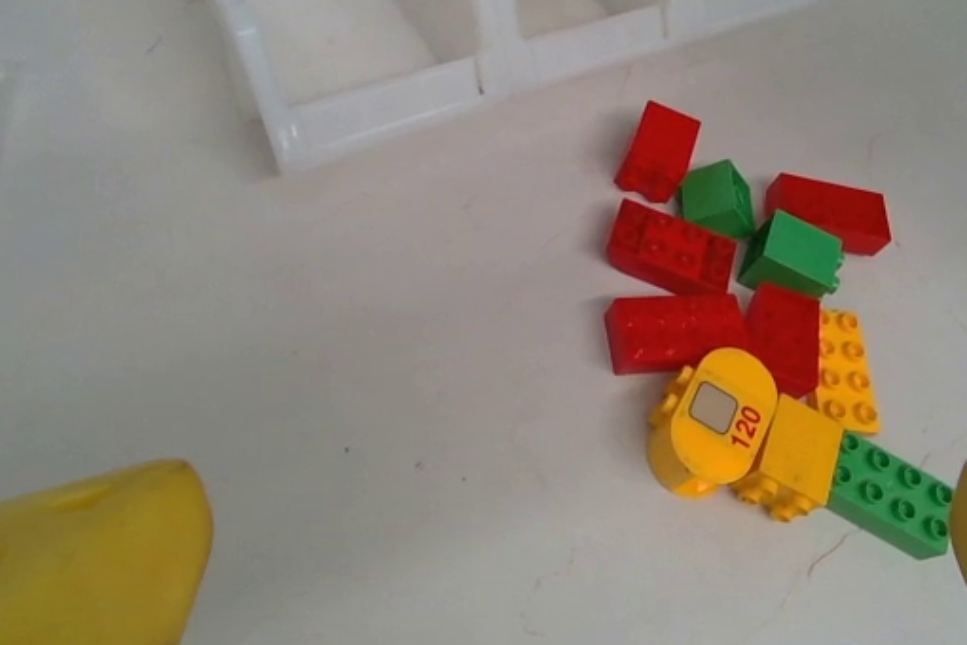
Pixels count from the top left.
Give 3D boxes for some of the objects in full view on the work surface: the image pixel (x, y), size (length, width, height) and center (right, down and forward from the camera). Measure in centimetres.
- red toy block: [670, 253], [6.3, 3.3, 2.2], [9.2, -3.2, 36.9] cm
- red toy block: [656, 160], [4.2, 3.2, 3.2], [9.2, -8.9, 38.9] cm

